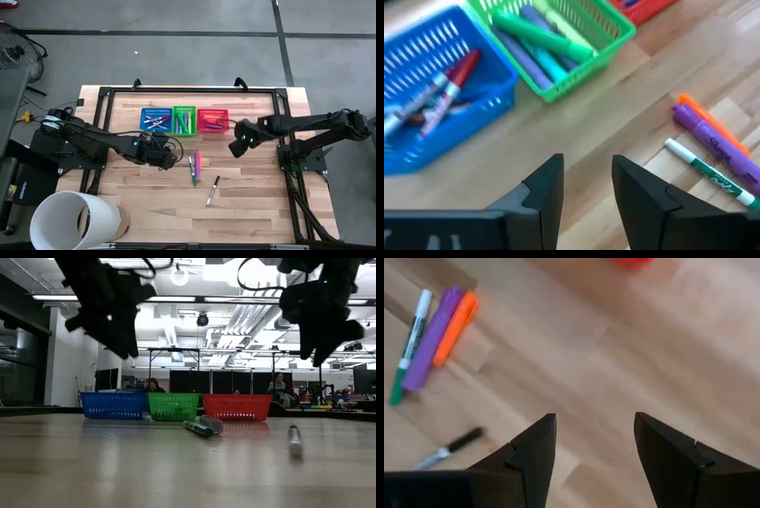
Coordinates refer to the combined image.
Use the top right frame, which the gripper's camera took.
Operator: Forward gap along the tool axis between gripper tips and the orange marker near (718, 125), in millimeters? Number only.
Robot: 120
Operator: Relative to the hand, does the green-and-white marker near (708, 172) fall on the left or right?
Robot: right
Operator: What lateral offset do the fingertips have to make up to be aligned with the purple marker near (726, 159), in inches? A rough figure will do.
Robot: right by 6
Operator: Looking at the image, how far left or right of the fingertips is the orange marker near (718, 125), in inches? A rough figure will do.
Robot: right by 5
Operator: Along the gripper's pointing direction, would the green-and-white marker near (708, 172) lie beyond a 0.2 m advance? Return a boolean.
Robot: False
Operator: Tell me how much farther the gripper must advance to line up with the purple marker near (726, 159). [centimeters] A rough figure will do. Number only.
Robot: 10
